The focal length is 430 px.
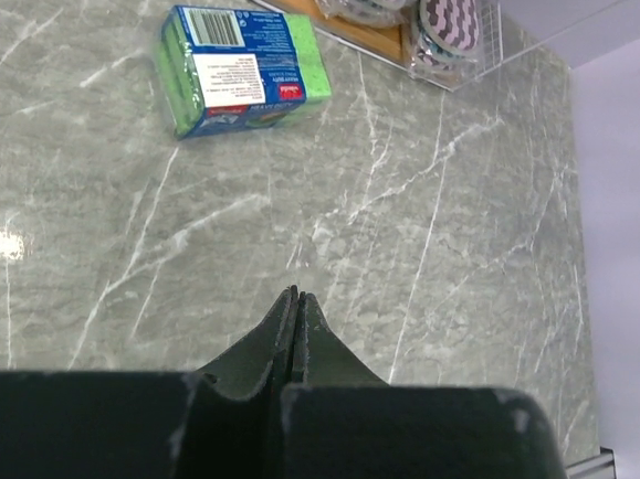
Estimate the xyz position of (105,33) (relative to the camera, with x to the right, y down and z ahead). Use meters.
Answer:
(-0.163, -0.156, 0.328)

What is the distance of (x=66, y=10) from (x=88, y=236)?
0.167m

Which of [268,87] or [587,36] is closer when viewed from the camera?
[268,87]

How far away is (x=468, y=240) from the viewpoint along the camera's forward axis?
561mm

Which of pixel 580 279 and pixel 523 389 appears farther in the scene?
pixel 580 279

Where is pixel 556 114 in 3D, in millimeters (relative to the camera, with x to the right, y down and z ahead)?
(420, -223, 769)

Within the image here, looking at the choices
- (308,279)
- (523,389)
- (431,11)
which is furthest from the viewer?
(523,389)

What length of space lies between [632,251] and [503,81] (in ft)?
1.190

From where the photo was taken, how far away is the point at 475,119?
611mm

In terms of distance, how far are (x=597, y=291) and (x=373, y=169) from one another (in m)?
0.539

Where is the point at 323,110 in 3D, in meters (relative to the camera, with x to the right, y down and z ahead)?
(0.003, -0.132, 0.446)

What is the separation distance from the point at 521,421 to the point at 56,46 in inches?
14.69

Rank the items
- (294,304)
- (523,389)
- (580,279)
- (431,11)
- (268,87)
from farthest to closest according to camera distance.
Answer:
1. (580,279)
2. (523,389)
3. (431,11)
4. (268,87)
5. (294,304)

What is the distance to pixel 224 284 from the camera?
0.355m

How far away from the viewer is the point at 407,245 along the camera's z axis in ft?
1.610

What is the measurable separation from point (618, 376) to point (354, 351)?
1.837ft

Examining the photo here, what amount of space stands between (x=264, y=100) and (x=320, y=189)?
12.2 cm

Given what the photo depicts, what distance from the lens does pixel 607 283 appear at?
744 millimetres

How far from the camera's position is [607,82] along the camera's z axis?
0.798 m

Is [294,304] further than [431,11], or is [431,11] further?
[431,11]

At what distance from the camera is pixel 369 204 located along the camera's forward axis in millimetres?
465

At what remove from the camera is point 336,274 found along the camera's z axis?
425 mm

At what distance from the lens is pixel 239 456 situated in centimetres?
5.4
